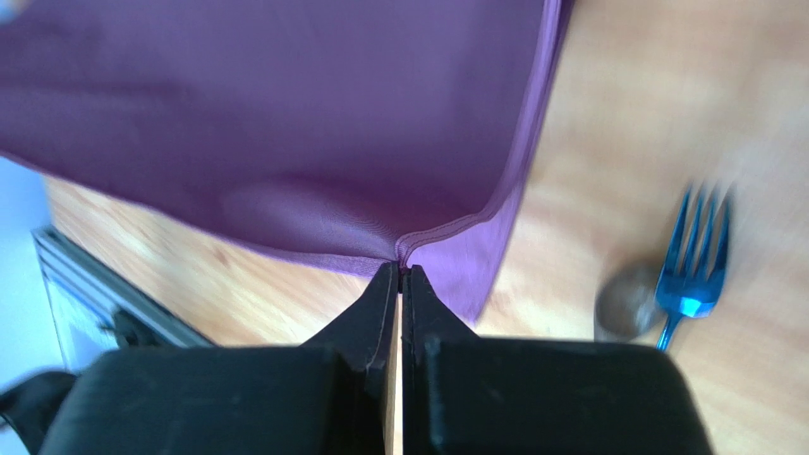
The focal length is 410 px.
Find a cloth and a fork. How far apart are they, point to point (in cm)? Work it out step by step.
Cloth: pixel (358, 78), depth ≈ 23.9 cm
Fork: pixel (692, 273), depth ≈ 18.2 cm
Gap in the image plane ≈ 19.1 cm
Depth gap = 23.9 - 18.2 = 5.7 cm
Straight-line distance = √(gap in the image plane² + depth gap²) = √(19.1² + 5.7²) = 19.9 cm
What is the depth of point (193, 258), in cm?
41.1
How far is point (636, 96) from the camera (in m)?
0.183
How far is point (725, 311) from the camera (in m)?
0.190
